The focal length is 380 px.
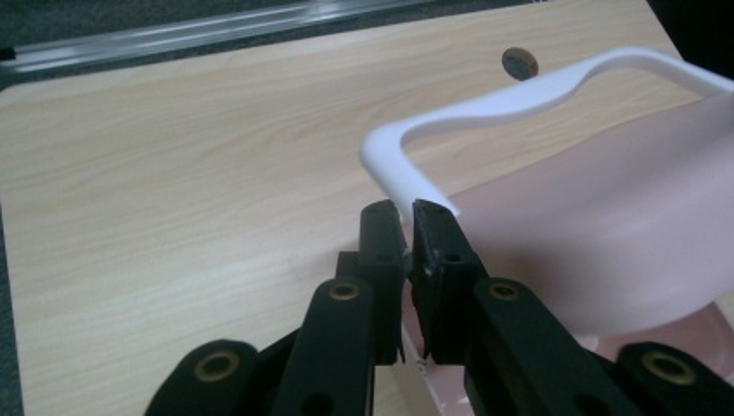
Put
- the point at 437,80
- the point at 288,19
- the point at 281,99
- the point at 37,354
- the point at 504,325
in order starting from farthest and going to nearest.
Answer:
the point at 288,19, the point at 437,80, the point at 281,99, the point at 37,354, the point at 504,325

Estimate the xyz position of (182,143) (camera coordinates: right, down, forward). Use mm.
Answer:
(-177, -63, 360)

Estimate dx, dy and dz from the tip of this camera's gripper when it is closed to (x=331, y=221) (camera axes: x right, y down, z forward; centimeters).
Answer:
(-4.4, 0.5, 25.0)

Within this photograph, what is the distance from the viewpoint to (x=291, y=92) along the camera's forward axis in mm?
395

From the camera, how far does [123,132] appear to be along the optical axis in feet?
1.156

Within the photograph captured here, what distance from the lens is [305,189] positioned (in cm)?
36.9

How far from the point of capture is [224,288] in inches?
12.98

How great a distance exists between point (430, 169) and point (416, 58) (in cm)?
13.8

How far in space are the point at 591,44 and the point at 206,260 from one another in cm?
53.3

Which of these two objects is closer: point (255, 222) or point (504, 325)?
point (504, 325)

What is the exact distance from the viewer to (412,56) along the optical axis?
1.424 feet

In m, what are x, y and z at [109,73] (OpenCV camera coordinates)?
(-0.253, -0.132, 0.366)

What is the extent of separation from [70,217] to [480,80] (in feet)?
1.439

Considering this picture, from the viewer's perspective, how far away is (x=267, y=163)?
1.211 feet

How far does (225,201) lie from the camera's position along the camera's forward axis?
35.1 centimetres

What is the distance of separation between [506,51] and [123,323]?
50.0cm

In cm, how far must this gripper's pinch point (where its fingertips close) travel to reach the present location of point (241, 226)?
26.6

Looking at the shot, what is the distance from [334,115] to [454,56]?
167 mm

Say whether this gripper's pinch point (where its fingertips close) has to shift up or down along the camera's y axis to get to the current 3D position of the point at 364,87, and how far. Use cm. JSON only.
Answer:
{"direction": "up", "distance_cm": 14.0}

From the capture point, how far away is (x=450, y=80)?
1.424 feet

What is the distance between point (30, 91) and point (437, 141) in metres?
0.396

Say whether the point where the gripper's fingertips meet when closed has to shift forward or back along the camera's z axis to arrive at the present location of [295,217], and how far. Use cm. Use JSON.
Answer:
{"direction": "forward", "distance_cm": 24.5}

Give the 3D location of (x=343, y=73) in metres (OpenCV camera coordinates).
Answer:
(-0.026, -0.148, 0.413)

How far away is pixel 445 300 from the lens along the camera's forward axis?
0.080 m

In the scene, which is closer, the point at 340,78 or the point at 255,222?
the point at 255,222

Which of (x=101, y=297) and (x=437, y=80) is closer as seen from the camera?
(x=101, y=297)

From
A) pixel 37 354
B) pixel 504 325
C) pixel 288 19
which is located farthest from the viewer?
pixel 288 19
